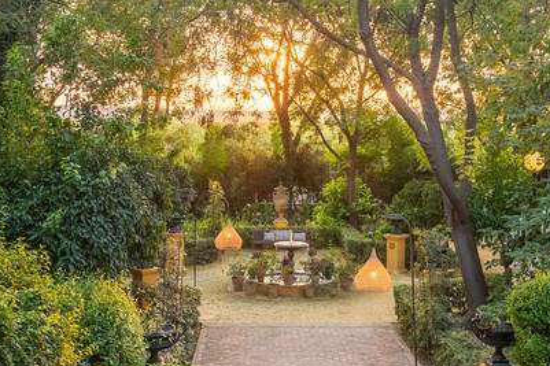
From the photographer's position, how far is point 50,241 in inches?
457

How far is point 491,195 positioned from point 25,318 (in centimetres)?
1047

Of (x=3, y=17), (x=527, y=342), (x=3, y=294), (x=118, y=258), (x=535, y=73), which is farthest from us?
(x=3, y=17)

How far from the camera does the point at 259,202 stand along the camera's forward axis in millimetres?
32024

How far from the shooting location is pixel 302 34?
19.2 metres

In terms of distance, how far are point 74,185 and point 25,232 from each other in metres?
0.85

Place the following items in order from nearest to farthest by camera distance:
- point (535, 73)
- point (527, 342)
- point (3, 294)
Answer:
point (3, 294) → point (535, 73) → point (527, 342)

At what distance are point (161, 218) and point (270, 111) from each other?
1816 centimetres

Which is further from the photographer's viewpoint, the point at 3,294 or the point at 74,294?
the point at 74,294

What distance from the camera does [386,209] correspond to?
25.9 m

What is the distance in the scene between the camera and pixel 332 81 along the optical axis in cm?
2716

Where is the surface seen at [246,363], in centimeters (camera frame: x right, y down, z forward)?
(-42, 281, 1393)

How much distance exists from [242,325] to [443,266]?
13.4 feet

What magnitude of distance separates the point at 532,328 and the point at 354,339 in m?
7.61

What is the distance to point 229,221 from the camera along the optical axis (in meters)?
29.1

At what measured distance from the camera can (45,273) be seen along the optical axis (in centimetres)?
905

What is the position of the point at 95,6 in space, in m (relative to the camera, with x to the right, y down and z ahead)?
(-2.66, -2.65, 13.42)

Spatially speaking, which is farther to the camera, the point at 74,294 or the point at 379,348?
the point at 379,348

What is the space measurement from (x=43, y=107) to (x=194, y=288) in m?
5.45

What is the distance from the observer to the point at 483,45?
47.2ft

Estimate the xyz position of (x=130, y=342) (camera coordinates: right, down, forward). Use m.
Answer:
(-1.45, 1.62, 9.26)

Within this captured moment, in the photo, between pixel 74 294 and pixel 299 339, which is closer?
pixel 74 294

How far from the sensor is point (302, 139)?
33.4 m
